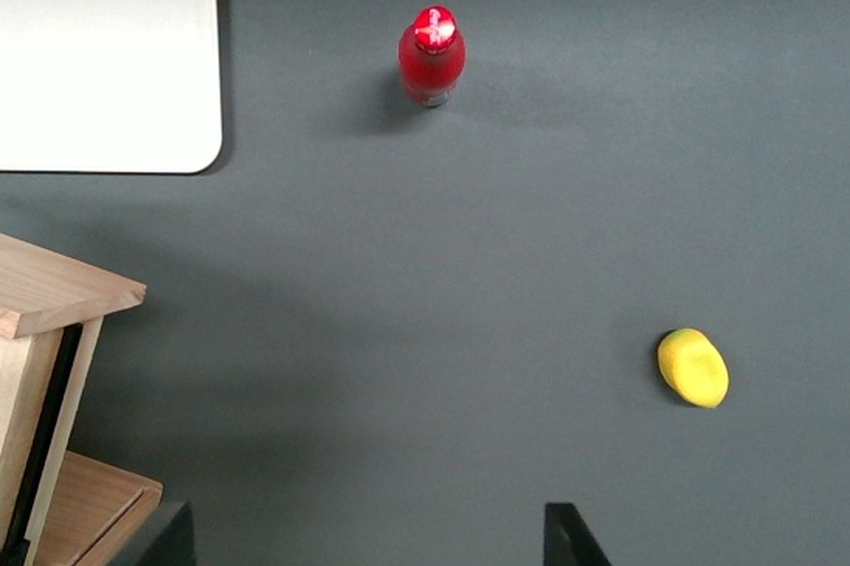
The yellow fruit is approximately 8 centimetres in width.
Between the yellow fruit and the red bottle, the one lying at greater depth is the yellow fruit.
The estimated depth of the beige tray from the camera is 56 centimetres.
